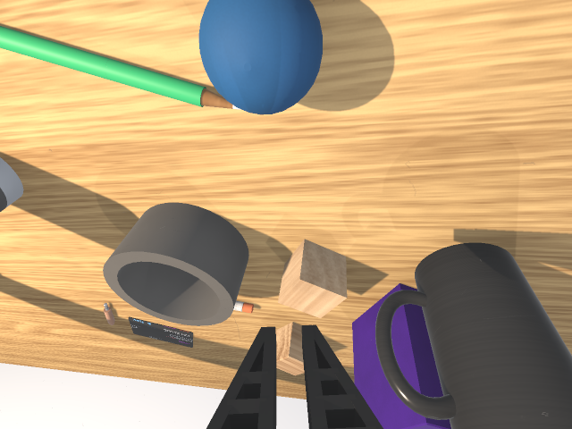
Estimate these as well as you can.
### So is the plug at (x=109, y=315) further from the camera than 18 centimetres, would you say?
Yep.

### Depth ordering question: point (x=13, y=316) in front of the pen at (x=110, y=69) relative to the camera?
Nope.

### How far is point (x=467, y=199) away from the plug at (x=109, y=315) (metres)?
That's roughly 0.40 metres.

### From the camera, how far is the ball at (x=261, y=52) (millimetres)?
I'd say 88 millimetres.

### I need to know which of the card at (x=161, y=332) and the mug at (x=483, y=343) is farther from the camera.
The farther one is the card.

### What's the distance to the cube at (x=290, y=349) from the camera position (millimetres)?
The depth is 283 millimetres.

